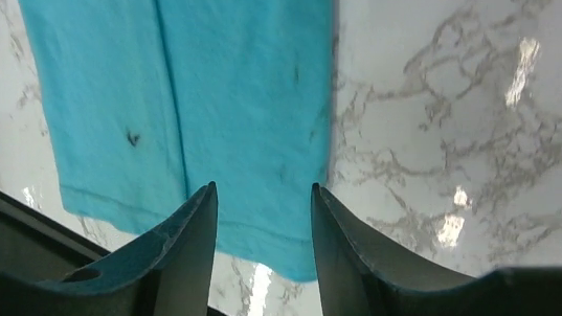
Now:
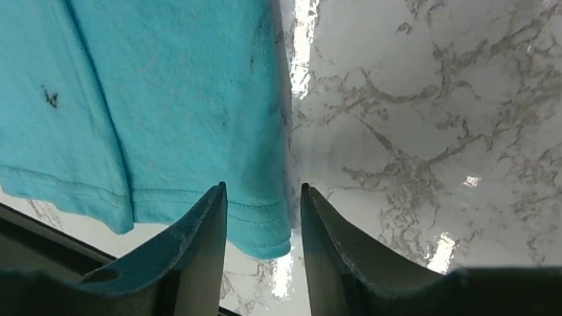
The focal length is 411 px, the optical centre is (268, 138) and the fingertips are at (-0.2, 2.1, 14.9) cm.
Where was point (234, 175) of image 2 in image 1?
[285, 215]
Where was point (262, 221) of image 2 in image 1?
[302, 252]
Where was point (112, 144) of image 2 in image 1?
[180, 181]
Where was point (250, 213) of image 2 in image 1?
[293, 245]
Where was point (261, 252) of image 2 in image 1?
[296, 277]
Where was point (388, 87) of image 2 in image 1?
[407, 164]
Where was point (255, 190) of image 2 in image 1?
[301, 229]
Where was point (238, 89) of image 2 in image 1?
[297, 152]
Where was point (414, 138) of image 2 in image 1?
[422, 201]
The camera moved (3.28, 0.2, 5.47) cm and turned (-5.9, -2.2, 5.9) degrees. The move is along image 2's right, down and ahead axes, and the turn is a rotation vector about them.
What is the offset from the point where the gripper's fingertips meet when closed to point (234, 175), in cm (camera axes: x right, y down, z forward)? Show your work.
Match in image 1: (285, 215)
Lens distortion: small
With the camera's turn undone = (285, 215) rotated by (5.9, 2.2, -5.9) degrees = (306, 169)
Disparity in x = 306 - 234 = 72 px
Pixels from centre = 306 - 268 = 38 px
Depth = (focal length * move right - pixels from centre * move ahead) / disparity = (411 * 3.28 - 38 * 5.47) / 72 = (1348.08 - 207.86) / 72 = 1140.22 / 72 = 15.8 cm
Right of the camera = (x - centre x) * depth / focal length = (234 - 268) * 15.8 / 411 = -1.3 cm
Down from the camera = (y - centre y) * depth / focal length = (175 - 138) * 15.8 / 411 = 1.4 cm
From the fingertips = (right, down, depth) - fingertips = (-1.3, 1.4, 15.8) - (-0.2, 2.1, 14.9) = (-1.1, -0.7, 0.9) cm
Would closing now pinch that exact spot? maybe
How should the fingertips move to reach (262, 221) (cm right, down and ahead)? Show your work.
Match in image 1: (302, 252)
Lens distortion: small
With the camera's turn undone = (302, 252) rotated by (5.9, 2.2, -5.9) degrees = (326, 203)
Disparity in x = 326 - 262 = 64 px
Pixels from centre = 326 - 268 = 58 px
Depth = (focal length * move right - pixels from centre * move ahead) / disparity = (411 * 3.28 - 58 * 5.47) / 64 = (1348.08 - 317.26) / 64 = 1030.82 / 64 = 16.1 cm
Right of the camera = (x - centre x) * depth / focal length = (262 - 268) * 16.1 / 411 = -0.2 cm
Down from the camera = (y - centre y) * depth / focal length = (221 - 138) * 16.1 / 411 = 3.3 cm
From the fingertips = (right, down, depth) - fingertips = (-0.2, 3.3, 16.1) - (-0.2, 2.1, 14.9) = (0.0, 1.2, 1.2) cm
Would closing now pinch that exact spot? maybe
